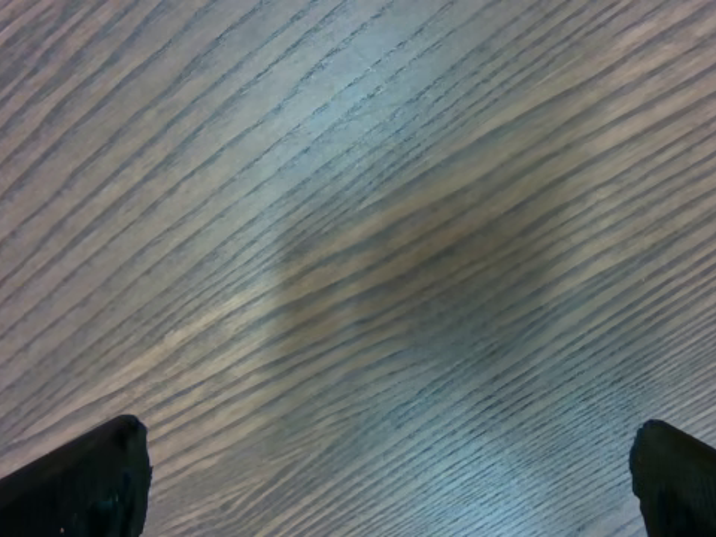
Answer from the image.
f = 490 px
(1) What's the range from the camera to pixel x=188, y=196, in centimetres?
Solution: Roughly 18.6 centimetres
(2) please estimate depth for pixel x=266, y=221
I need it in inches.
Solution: Roughly 7.3 inches
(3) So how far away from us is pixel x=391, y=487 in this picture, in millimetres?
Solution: Roughly 203 millimetres
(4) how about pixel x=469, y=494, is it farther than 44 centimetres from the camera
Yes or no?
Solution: No
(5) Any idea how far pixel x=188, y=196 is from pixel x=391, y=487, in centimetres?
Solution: Roughly 14.3 centimetres
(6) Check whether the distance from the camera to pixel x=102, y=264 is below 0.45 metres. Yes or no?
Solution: Yes
